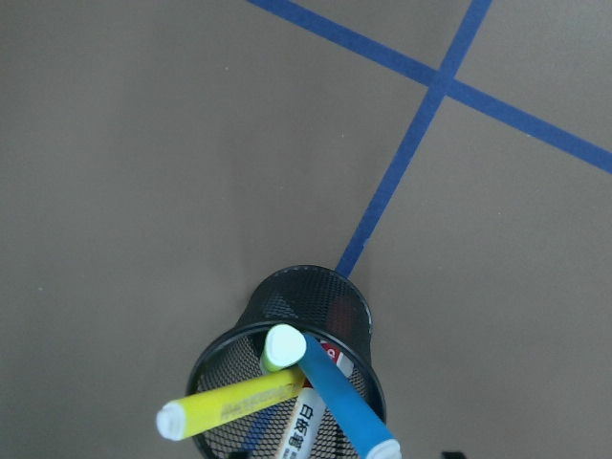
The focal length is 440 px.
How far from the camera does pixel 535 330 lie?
0.265 metres

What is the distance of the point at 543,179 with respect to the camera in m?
0.248

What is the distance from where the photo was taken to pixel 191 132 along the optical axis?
265 millimetres

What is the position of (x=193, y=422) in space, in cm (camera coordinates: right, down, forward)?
(-3.5, 6.1, 13.8)

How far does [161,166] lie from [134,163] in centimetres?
1.7

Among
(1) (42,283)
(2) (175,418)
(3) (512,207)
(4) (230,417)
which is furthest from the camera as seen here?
(1) (42,283)

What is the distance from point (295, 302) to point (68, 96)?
19.0cm

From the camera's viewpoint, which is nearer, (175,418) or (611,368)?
(175,418)

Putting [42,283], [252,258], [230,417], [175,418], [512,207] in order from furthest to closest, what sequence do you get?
1. [42,283]
2. [252,258]
3. [512,207]
4. [230,417]
5. [175,418]

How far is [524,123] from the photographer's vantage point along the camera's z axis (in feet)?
0.797

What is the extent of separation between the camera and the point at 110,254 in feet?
0.944

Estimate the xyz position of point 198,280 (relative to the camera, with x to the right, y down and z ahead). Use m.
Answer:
(-0.070, 0.034, 0.284)

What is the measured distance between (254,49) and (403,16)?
0.084 metres

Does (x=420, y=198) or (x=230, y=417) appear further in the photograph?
(x=420, y=198)

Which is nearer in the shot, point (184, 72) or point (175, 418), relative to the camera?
point (175, 418)

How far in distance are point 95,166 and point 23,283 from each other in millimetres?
100

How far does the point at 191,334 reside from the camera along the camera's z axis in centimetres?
29.3

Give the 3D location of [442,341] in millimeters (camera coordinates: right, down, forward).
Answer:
(84, 71, 274)

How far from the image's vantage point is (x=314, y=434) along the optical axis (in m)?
0.190

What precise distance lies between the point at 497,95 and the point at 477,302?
0.395ft

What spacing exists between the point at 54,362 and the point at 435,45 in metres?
0.323

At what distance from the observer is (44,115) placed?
27.4 cm

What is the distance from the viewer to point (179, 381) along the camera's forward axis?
0.301m
